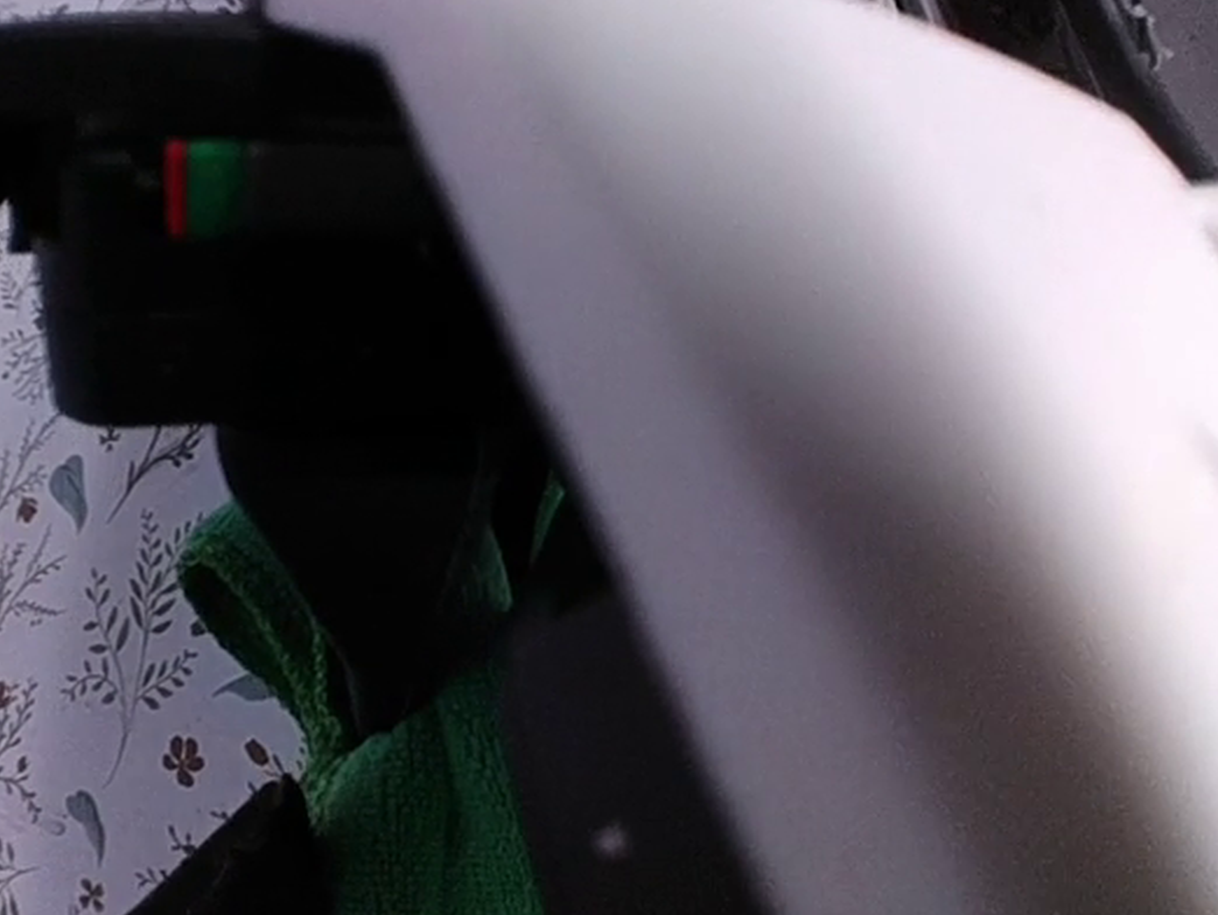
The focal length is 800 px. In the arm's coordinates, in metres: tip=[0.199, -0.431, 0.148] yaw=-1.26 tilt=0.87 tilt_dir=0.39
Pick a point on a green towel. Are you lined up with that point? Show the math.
Green towel: pixel (437, 911)
Where the gripper would land if lowered vertically: (598, 787)
Error right in the image ≈ -0.014 m
Error up in the image ≈ -0.012 m
Image right, in the arm's axes = (cos(yaw), sin(yaw)) = (cos(-1.26), sin(-1.26)) = (0.306, -0.952)
Image up, in the arm's axes = (-sin(yaw), cos(yaw)) = (0.952, 0.306)
Move = error right · image right + error up · image up = -0.014 · (0.306, -0.952) + (-0.012) · (0.952, 0.306) = (-0.016, 0.010) m
New position = tip + move = (0.199, -0.431) + (-0.016, 0.010) = (0.183, -0.421) m
Distance to move = √((-0.016)² + 0.010²) = 0.019 m
Lined up (within 0.02 m)? 0.019 < 0.02, so yes
